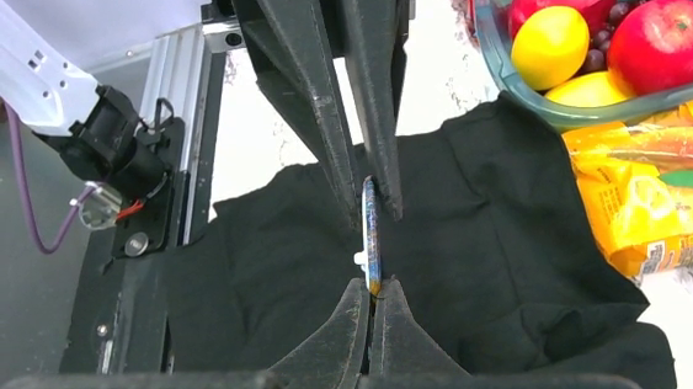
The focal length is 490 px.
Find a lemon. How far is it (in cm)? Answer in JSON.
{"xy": [550, 43], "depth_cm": 42.5}
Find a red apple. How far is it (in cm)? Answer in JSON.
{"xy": [662, 43], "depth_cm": 37.3}
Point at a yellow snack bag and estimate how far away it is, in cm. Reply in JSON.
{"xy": [684, 187], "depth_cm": 36.0}
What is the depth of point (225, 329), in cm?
47.8
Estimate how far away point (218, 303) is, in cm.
49.5
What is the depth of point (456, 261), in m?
0.452
